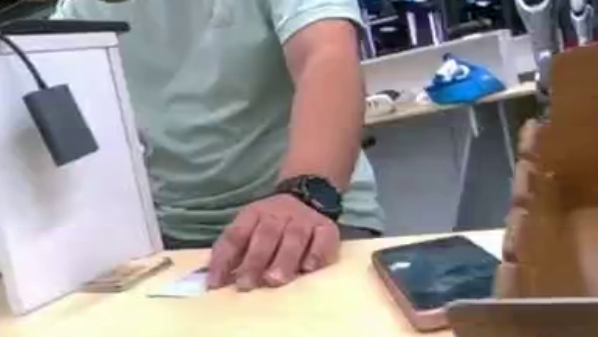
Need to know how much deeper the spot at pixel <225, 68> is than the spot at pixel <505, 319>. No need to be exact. 78 centimetres
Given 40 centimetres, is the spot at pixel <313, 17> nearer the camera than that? Nope
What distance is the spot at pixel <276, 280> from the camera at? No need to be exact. 53 centimetres
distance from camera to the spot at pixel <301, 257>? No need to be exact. 56 centimetres
